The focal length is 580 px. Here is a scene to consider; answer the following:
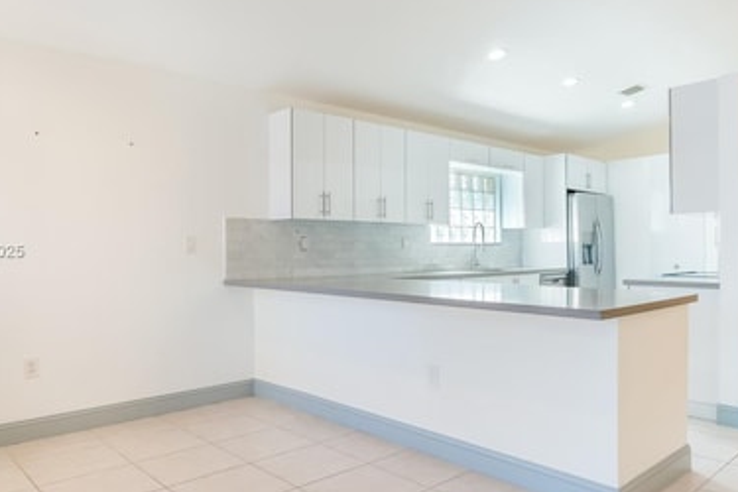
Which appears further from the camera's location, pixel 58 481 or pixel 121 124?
pixel 121 124

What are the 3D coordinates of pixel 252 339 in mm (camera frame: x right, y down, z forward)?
(-872, 716, 4433)

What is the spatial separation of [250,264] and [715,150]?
3270 millimetres

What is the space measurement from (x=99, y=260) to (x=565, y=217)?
15.2 ft

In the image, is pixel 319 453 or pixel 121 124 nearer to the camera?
pixel 319 453

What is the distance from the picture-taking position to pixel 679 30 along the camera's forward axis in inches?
164

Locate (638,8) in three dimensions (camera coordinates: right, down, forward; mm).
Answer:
(1834, -1604, 3816)

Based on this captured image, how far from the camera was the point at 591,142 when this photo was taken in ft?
23.4

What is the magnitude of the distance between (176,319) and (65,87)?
161 centimetres

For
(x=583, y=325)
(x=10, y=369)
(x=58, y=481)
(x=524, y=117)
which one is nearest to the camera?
(x=583, y=325)

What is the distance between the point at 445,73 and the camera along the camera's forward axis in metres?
4.59

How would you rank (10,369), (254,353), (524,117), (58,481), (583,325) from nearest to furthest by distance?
(583,325), (58,481), (10,369), (254,353), (524,117)

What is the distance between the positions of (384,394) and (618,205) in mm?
4651

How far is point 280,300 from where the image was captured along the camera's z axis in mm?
4196

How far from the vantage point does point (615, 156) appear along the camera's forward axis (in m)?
7.16

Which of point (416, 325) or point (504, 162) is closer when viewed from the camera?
point (416, 325)

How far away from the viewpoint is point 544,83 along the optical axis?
5.04 metres

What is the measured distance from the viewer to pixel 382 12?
363 cm

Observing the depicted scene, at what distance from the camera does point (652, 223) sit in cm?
641

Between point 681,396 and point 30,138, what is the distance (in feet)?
12.5

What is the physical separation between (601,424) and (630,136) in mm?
5596

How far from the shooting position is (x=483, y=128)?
20.0 feet

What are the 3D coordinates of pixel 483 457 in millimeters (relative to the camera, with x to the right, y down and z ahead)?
(559, 1027, 2746)
